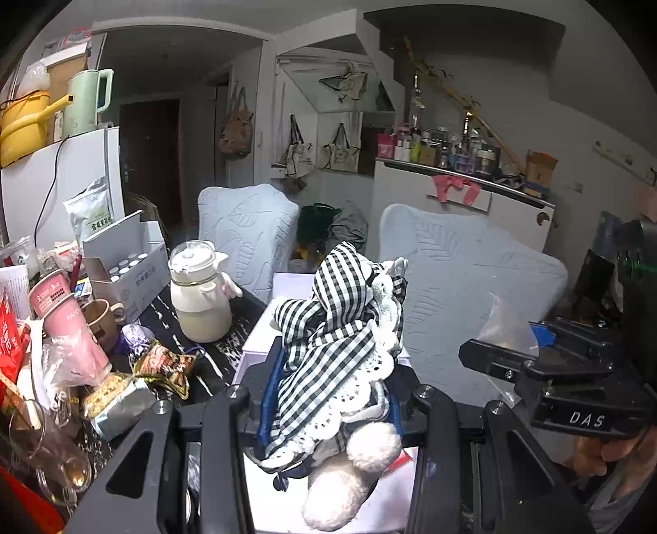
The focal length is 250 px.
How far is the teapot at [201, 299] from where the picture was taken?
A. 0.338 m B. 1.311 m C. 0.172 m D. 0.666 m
A
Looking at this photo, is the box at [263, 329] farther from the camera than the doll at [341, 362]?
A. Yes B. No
A
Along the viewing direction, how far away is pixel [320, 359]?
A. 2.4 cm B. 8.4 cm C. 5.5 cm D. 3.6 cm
B
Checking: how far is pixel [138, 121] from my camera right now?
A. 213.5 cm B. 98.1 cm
A
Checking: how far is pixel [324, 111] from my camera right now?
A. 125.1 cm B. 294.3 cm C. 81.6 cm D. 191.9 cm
D
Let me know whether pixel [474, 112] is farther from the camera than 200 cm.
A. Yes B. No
B
